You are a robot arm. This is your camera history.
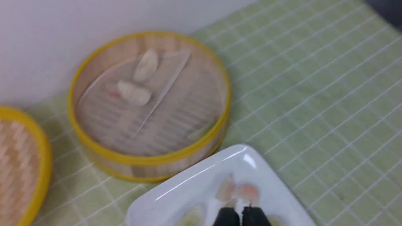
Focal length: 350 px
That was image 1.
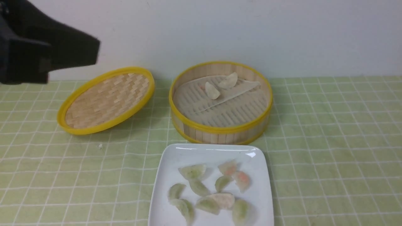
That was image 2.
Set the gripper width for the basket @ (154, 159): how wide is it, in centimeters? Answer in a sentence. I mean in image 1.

The basket @ (154, 159) measures 26.5 cm across.

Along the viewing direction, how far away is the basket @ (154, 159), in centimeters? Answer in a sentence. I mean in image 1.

Along the camera's viewing axis, the basket @ (154, 159) is 51.5 cm out.

